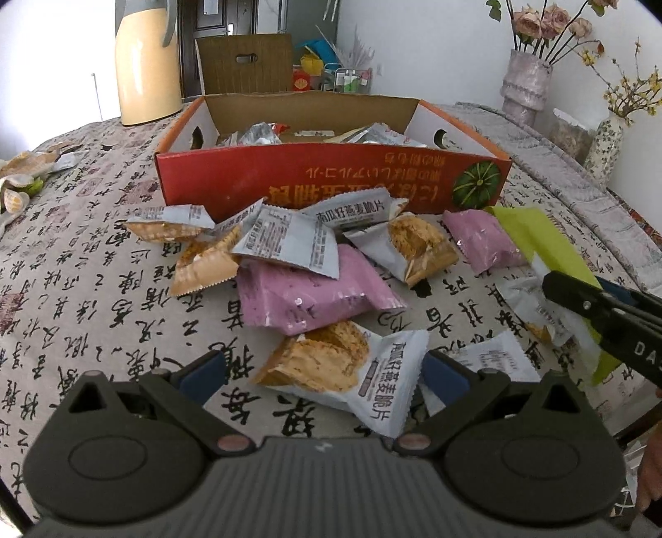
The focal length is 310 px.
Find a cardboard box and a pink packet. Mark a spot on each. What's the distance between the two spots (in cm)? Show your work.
Cardboard box: at (224, 180), depth ~ 22.4 cm
Pink packet: at (288, 299), depth ~ 15.8 cm
Offset in the image plane ~ 10.6 cm
Depth offset = 22.4 - 15.8 = 6.6 cm
Straight-line distance = sqrt(offset in the image plane**2 + depth offset**2) = sqrt(10.6**2 + 6.6**2) = 12.5 cm
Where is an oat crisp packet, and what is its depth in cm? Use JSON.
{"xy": [343, 366], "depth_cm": 15.1}
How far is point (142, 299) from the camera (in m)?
0.19
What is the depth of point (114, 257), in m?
0.22
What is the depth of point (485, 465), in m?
0.05
